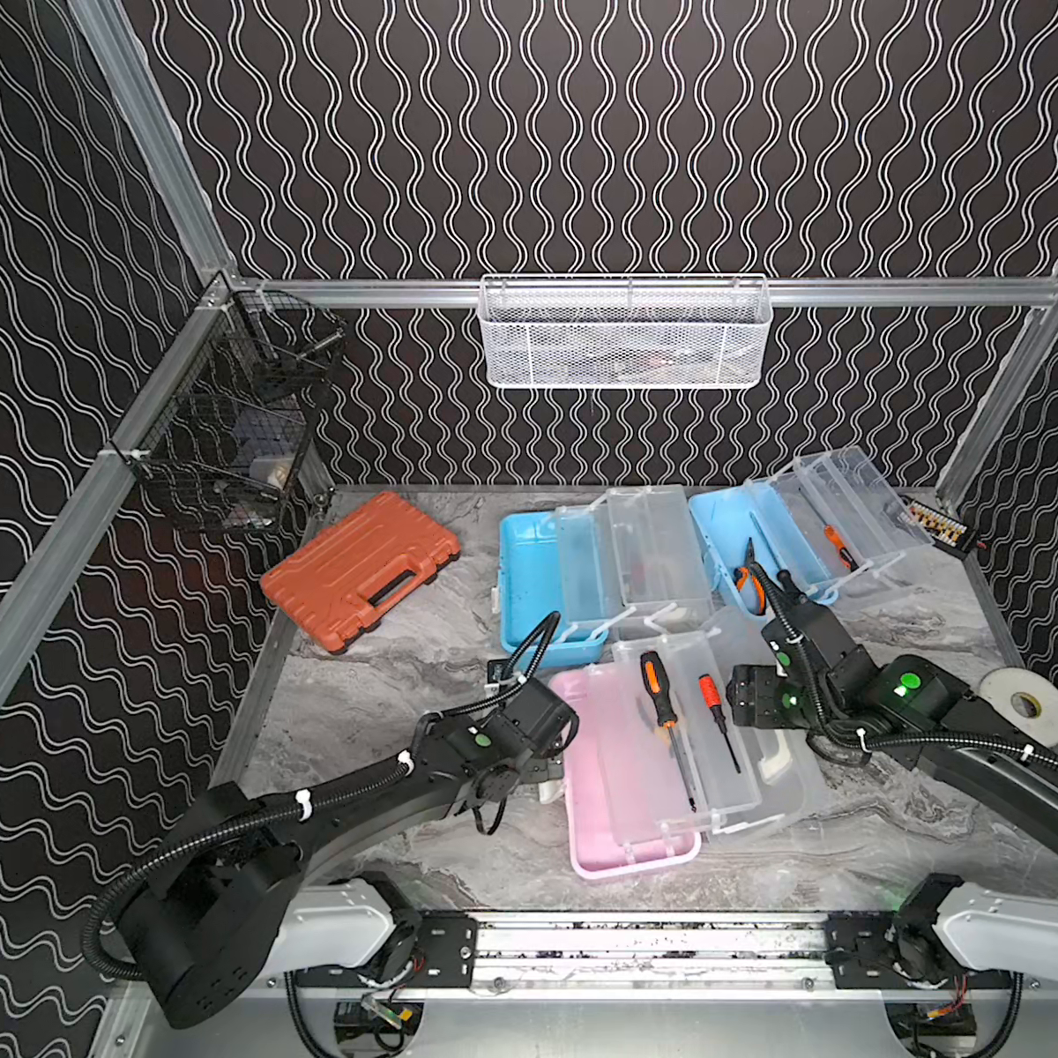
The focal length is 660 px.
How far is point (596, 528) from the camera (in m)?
1.077
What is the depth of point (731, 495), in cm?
112.2
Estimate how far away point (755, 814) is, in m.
0.727
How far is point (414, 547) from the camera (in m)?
1.071
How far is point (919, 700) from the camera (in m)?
0.530
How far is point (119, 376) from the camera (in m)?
0.747
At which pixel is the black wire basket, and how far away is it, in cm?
(235, 421), 92.2 cm
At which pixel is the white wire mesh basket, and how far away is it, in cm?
(598, 332), 61.2 cm
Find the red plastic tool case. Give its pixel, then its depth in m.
(339, 584), 1.028 m
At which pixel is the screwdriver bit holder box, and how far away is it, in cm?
(949, 532), 113.6 cm
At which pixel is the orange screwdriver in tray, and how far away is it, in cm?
(830, 532), 103.2 cm
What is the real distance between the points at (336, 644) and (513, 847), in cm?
40.1
